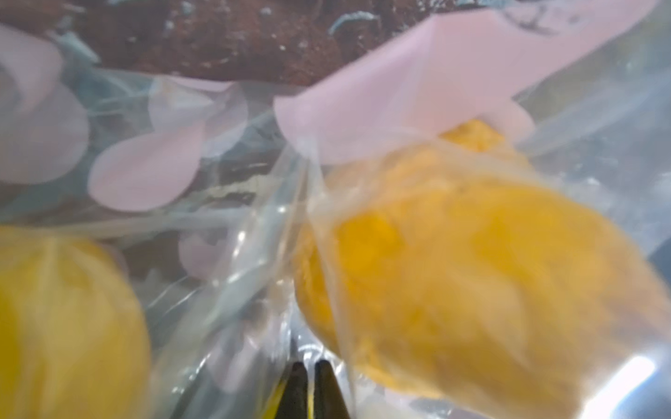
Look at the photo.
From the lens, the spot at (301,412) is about 0.074 meters away.
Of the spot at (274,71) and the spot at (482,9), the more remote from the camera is the spot at (482,9).
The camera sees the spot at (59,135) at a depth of 0.072 meters.
